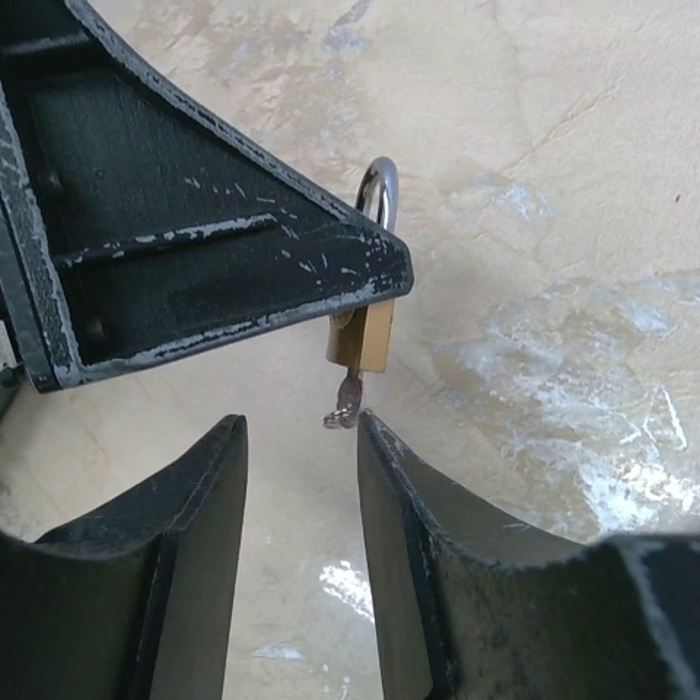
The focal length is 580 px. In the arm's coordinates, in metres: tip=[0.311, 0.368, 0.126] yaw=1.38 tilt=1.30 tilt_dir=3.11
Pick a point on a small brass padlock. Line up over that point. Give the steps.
Small brass padlock: pixel (359, 334)
Where the gripper would land: (428, 488)
Error right in the picture ≈ 0.020 m (measured in the arm's xy plane; from this camera angle, the point appears left of the landing spot)
Error up in the picture ≈ 0.020 m
Picture right, in the arm's axes = (cos(yaw), sin(yaw)) = (cos(1.38), sin(1.38)) = (0.190, 0.982)
Picture up, in the arm's axes = (-sin(yaw), cos(yaw)) = (-0.982, 0.190)
Move = error right × picture right + error up × picture up = 0.020 × (0.190, 0.982) + 0.020 × (-0.982, 0.190) = (-0.016, 0.023) m
Goal = tip + move = (0.311, 0.368) + (-0.016, 0.023) = (0.295, 0.391) m
Length of the move = √((-0.016)² + 0.023²) = 0.028 m
Lined up before moving (within 0.02 m)? 0.028 ≥ 0.02, so no
